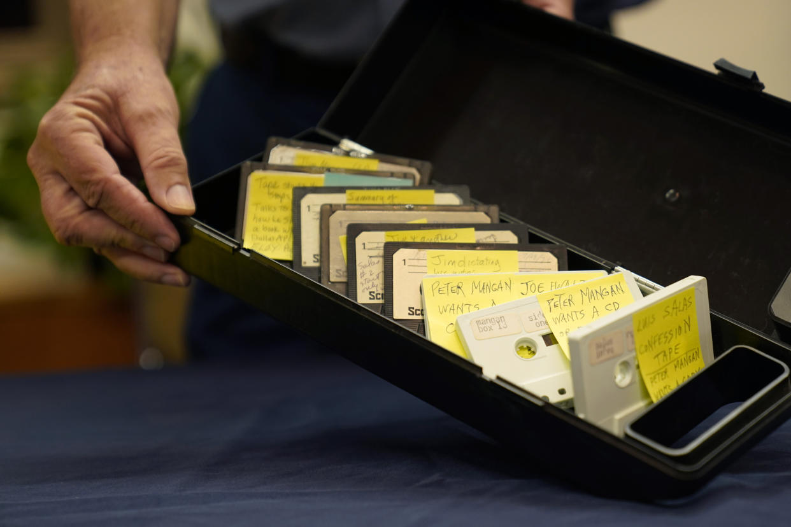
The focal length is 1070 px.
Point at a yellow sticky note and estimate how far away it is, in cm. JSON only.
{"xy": [667, 343], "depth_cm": 57.2}
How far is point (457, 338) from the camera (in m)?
0.597
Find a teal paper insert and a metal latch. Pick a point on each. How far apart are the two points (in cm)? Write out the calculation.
Teal paper insert: at (363, 180), depth ≈ 75.6 cm
Metal latch: at (739, 75), depth ≈ 68.7 cm
Difference in the image plane ≈ 25.1 cm
Depth difference = 75.6 − 68.7 = 6.9 cm
Straight-line distance = √(difference in the image plane² + depth difference²) = √(25.1² + 6.9²) = 26.0 cm
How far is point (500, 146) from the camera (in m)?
0.794
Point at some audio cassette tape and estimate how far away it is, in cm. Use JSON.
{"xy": [534, 337], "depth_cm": 58.4}
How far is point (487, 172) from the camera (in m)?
0.788
